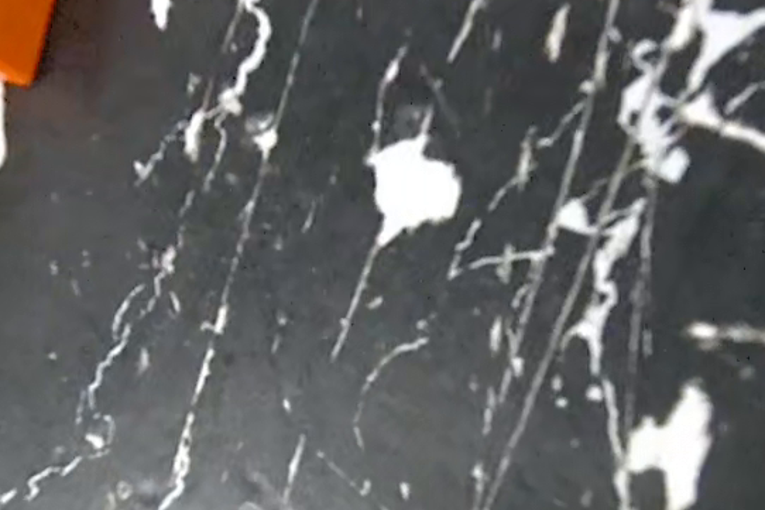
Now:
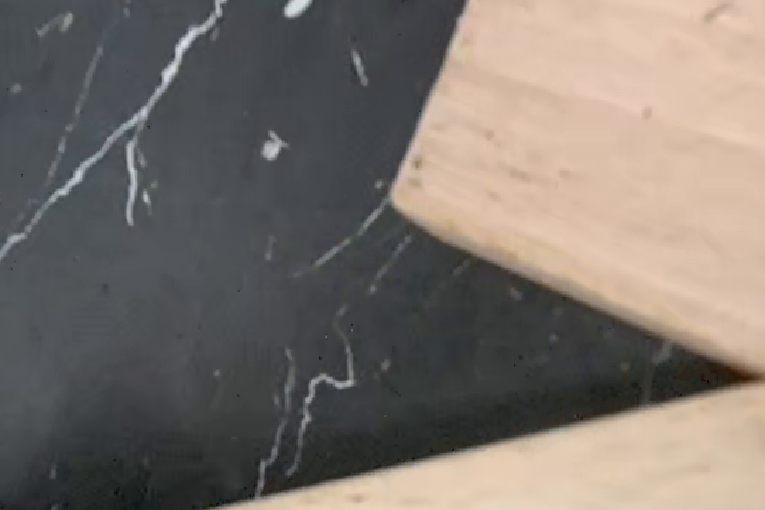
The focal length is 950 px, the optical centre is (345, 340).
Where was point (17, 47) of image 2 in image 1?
out of view
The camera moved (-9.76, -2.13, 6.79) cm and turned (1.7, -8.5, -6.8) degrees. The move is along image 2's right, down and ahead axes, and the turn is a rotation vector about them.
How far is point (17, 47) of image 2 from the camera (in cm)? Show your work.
In image 1: out of view, so can't triangulate
Estimated depth ≈ 13.3 cm
